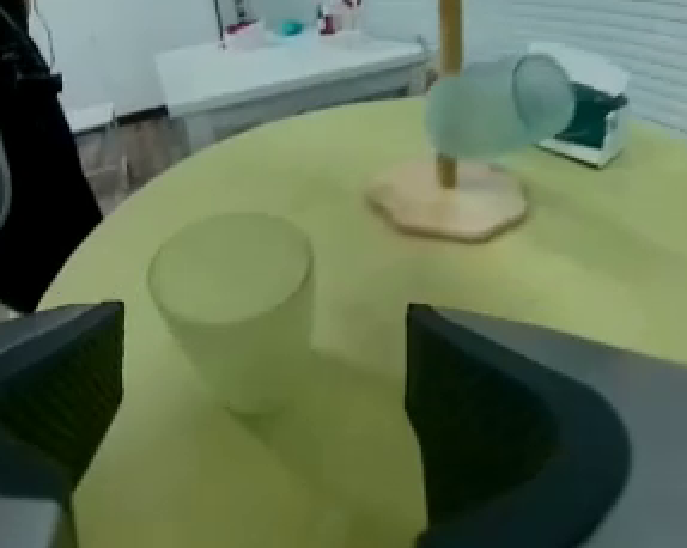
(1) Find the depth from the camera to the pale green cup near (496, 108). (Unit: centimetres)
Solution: 22.4 cm
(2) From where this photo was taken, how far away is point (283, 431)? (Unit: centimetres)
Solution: 20.8 cm
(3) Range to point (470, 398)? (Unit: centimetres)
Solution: 7.8 cm
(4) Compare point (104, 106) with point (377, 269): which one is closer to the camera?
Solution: Point (377, 269)
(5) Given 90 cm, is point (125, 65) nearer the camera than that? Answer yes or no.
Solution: No
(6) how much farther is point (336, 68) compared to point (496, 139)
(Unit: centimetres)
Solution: 38.0 cm
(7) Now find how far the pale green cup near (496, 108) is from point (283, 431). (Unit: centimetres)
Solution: 23.6 cm
